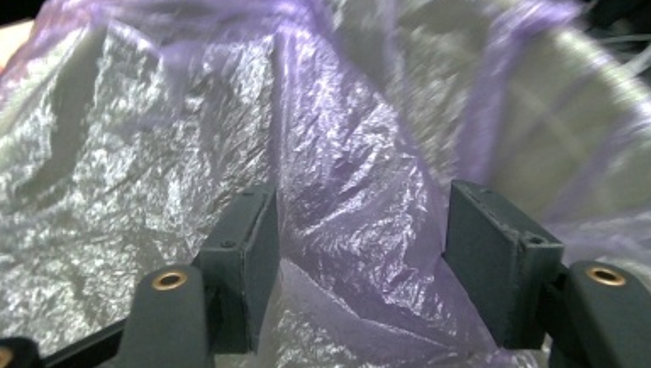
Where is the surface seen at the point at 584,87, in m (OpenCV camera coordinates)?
(0.100, -0.037, 0.140)

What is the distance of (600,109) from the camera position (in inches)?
5.22

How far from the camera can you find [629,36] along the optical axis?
153.9 cm

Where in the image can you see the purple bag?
[346,187]

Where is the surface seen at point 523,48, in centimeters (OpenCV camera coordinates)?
(8.5, -5.8, 15.6)

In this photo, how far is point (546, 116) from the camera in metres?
0.161

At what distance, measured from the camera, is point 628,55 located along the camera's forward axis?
60.12 inches

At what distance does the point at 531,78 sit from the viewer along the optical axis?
0.527ft

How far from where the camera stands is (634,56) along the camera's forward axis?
1.508 m

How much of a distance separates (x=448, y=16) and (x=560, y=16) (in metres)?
0.044

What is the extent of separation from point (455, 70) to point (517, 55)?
2.8cm

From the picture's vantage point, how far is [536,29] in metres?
0.144

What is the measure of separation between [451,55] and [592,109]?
6.4 cm

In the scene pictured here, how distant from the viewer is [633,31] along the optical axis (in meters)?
1.576
